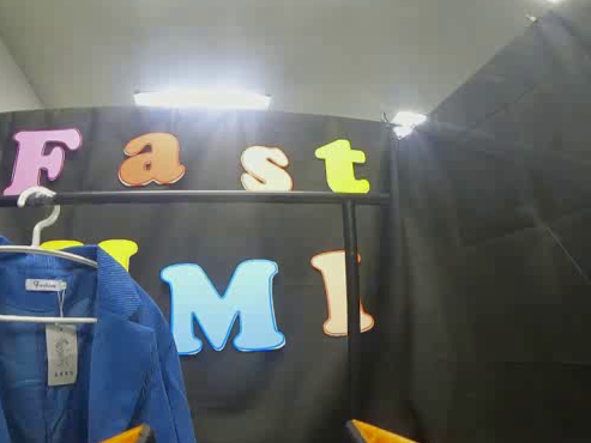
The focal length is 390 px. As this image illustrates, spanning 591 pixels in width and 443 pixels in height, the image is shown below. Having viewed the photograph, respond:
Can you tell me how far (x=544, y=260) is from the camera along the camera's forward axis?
74.9 centimetres

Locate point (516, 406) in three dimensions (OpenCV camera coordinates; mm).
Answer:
(541, 469, 698)

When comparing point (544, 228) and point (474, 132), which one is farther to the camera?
point (474, 132)

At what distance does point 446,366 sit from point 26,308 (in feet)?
3.273

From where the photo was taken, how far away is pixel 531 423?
63.9cm

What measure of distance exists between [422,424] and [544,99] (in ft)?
3.429

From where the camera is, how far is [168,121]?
128.1cm

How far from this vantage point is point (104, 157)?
1159 mm

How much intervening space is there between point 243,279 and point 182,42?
204.5 cm

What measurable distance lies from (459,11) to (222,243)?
2252 millimetres

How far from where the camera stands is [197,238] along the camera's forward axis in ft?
3.680

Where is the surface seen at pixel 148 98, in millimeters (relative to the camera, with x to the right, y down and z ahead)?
(-984, -987, 2392)

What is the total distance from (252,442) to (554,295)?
34.55 inches

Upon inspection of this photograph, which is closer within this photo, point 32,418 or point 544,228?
point 32,418

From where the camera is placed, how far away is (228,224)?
1.164 metres

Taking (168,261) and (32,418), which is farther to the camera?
(168,261)

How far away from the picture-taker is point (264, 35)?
2.266m

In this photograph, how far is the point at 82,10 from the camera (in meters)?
1.803

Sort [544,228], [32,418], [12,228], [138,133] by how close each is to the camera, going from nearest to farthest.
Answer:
[32,418]
[544,228]
[12,228]
[138,133]

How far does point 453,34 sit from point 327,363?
2.463 metres

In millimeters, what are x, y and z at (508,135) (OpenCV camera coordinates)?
(575, -269, 895)

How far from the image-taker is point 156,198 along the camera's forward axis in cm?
44.9

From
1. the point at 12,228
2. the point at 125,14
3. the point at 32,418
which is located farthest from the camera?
the point at 125,14
